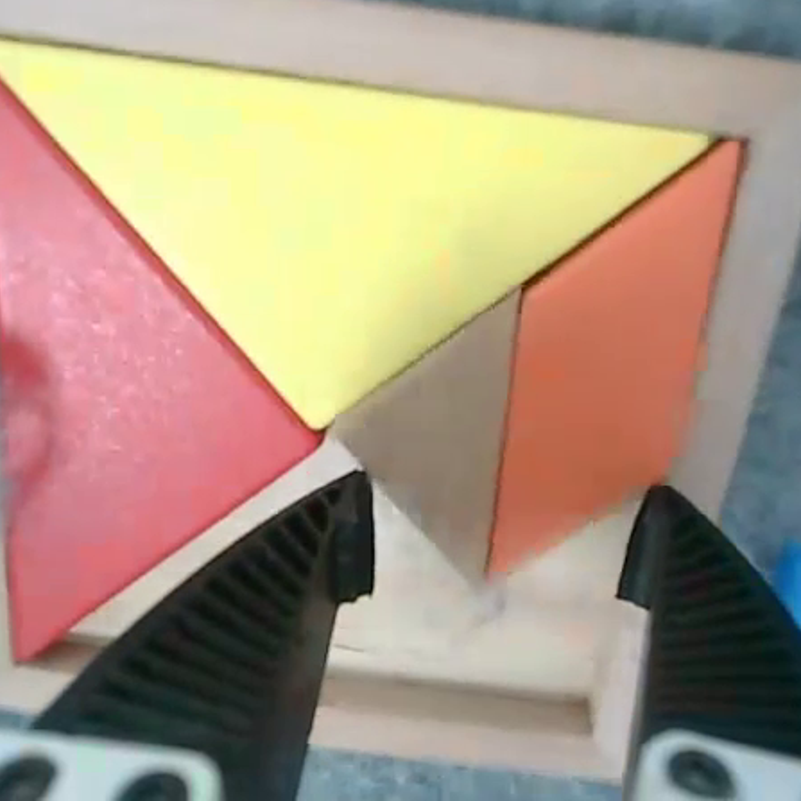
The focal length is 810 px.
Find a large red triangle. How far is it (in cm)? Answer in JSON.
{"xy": [119, 389], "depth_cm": 12.0}
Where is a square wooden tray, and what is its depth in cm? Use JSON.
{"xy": [386, 43], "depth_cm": 10.3}
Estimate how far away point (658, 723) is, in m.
0.08
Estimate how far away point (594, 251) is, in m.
0.11
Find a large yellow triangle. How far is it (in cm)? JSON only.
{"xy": [350, 212], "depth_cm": 11.0}
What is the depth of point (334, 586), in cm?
11.0
